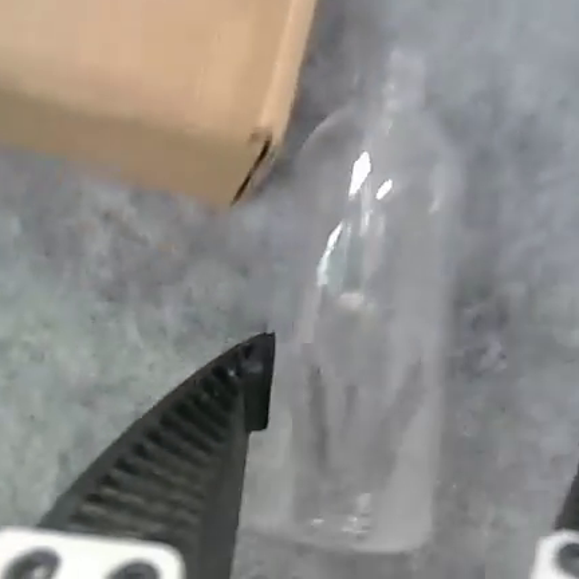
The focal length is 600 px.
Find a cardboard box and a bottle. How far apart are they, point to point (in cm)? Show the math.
Cardboard box: pixel (130, 62), depth ≈ 15.8 cm
Bottle: pixel (342, 475), depth ≈ 16.0 cm
Offset in the image plane ≈ 12.2 cm
Depth offset = 16.0 - 15.8 = 0.2 cm
Distance = sqrt(offset in the image plane^2 + depth offset^2) = sqrt(12.2^2 + 0.2^2) = 12.2 cm
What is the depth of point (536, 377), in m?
0.180
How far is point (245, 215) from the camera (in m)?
0.163
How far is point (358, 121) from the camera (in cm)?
17.6
